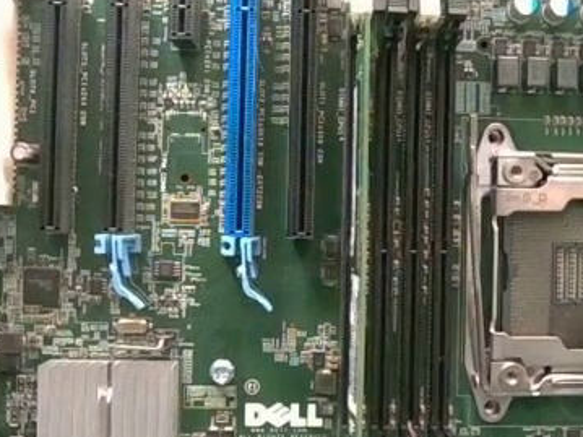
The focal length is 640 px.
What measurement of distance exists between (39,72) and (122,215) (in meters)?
0.058

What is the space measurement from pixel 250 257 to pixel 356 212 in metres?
0.038

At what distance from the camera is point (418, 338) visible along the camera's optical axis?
218 mm

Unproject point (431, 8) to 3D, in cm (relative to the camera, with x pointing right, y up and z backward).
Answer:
(4.5, 6.8, -20.5)

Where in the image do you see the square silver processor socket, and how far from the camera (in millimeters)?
(570, 262), 219 millimeters

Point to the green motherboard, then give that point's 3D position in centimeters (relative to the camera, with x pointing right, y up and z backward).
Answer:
(296,361), at (0.2, -4.9, -22.1)

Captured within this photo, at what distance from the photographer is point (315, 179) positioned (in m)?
0.222

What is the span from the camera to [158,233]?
0.223 m

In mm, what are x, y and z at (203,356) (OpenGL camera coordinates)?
(-30, -48, -222)

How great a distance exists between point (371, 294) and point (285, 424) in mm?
54

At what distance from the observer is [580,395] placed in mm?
216

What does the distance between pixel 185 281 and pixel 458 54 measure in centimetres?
12.4

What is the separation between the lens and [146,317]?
222 millimetres

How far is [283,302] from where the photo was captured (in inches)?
8.74

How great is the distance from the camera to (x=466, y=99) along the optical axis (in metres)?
0.223

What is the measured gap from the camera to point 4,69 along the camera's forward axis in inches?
8.51
